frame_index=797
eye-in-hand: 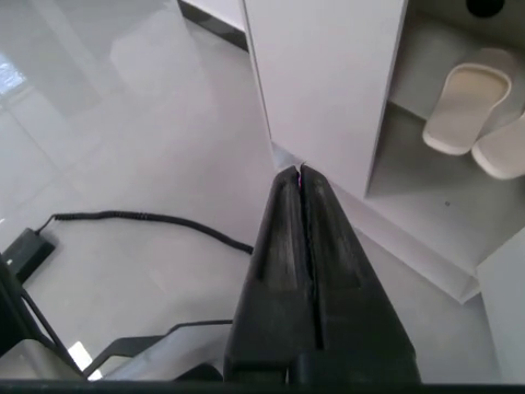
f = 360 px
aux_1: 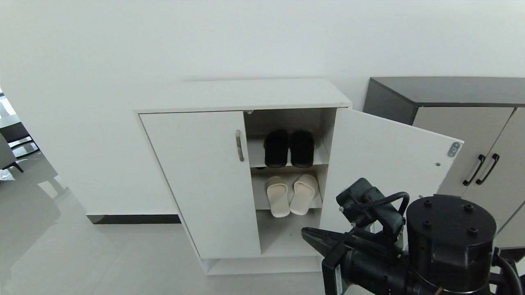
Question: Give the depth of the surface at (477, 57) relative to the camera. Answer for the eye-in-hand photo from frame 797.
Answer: It's about 58.6 centimeters away.

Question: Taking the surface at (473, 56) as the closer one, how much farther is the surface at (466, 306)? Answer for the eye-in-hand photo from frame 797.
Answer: 14.0 centimeters.

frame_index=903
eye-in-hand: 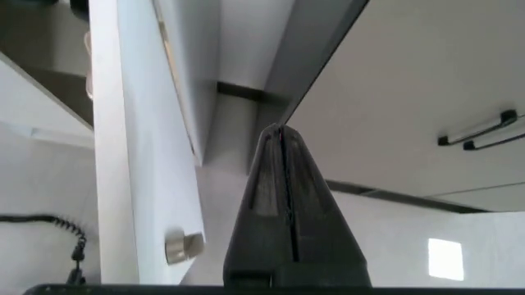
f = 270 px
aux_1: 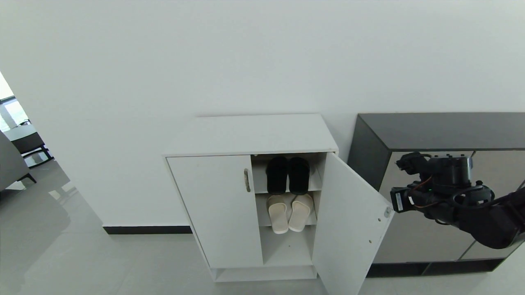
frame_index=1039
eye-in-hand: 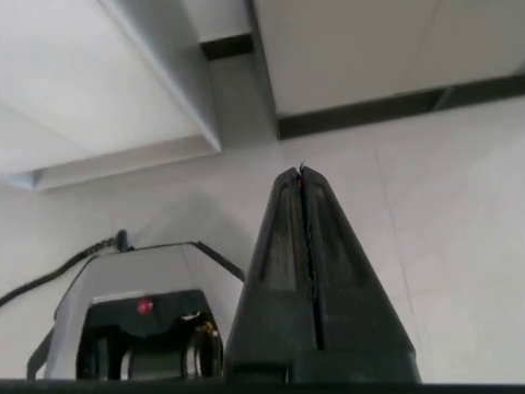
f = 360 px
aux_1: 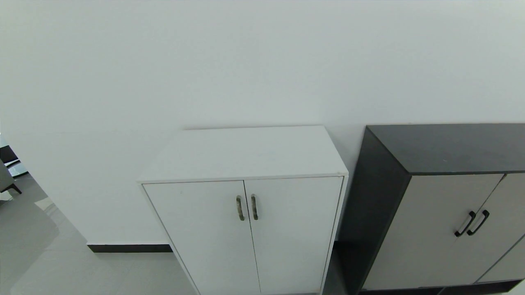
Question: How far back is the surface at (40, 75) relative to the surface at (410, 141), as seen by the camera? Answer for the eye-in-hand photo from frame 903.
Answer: The gap is 10.3 centimeters.

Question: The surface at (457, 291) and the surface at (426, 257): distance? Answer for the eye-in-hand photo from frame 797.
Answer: Approximately 9.0 centimeters.

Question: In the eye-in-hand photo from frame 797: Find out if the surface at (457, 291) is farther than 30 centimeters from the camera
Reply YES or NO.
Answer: YES

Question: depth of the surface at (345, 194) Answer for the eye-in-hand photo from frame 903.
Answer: It's 108.1 centimeters away.

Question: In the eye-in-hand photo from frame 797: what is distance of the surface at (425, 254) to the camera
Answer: Maybe 75.1 centimeters.

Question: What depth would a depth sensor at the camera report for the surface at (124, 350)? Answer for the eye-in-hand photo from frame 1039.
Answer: Roughly 78.9 centimeters from the viewpoint.

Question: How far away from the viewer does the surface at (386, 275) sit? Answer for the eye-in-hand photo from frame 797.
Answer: Its depth is about 80.1 centimeters.

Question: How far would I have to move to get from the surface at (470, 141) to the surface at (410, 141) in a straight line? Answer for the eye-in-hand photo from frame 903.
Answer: They're about 9.3 centimeters apart.

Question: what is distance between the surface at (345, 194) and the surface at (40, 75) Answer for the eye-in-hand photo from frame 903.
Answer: Looks like 102.8 centimeters.

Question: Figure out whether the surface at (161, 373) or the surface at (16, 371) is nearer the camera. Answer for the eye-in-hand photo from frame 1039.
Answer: The surface at (161, 373) is nearer.

